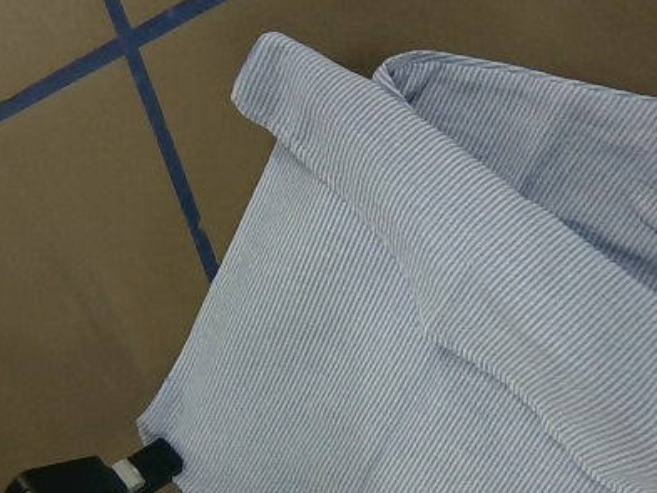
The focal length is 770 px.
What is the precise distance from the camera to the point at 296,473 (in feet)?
1.299

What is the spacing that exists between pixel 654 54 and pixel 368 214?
132 mm

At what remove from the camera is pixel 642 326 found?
26.8 cm

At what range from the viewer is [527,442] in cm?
32.9

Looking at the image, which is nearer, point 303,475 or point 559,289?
point 559,289

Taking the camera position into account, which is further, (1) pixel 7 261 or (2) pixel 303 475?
(1) pixel 7 261

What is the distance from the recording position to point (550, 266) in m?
0.278

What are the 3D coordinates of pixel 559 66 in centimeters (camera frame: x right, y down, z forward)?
(9.5, -7.5, 31.3)

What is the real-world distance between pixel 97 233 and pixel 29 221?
5.1 centimetres

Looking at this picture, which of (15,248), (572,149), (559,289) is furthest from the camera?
(15,248)

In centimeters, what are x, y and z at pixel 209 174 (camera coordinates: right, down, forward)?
(-6.0, -3.6, 40.0)

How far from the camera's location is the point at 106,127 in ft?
1.396

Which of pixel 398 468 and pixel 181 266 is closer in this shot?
pixel 398 468

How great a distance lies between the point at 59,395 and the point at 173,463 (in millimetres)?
113

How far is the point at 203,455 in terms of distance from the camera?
16.38 inches

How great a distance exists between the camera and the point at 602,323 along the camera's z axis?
0.271 meters

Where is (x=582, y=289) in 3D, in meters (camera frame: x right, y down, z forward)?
(0.092, 0.016, 0.274)

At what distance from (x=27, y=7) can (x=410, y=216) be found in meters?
0.261

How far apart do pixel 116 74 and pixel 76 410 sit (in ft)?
0.672

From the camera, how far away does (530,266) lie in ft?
0.918

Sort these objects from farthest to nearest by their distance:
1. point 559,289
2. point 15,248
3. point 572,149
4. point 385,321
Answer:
point 15,248
point 385,321
point 572,149
point 559,289

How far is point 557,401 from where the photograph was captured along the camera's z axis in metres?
0.292

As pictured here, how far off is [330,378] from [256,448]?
60 mm
